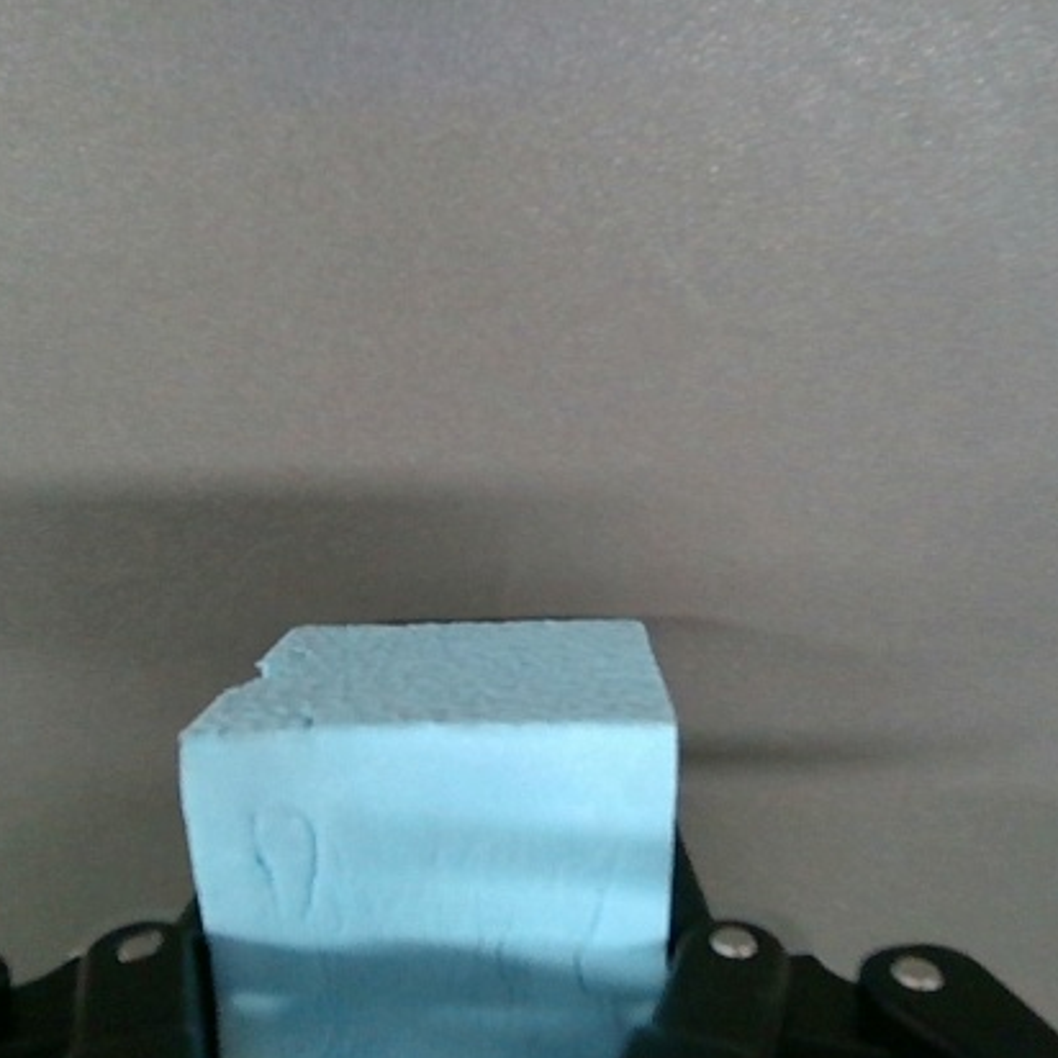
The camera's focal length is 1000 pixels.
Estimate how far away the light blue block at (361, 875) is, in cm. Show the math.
Physical span ≈ 5.3 cm
Edge pixels: (196, 875), (668, 875)
Span in pixels = 668 − 196 = 472 px
Distance = focal length × physical span / span in pixels = 1000 × 5.3 / 472 = 11.2 cm
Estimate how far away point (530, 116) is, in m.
0.170
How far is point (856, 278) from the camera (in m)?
0.173
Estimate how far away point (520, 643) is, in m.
0.147
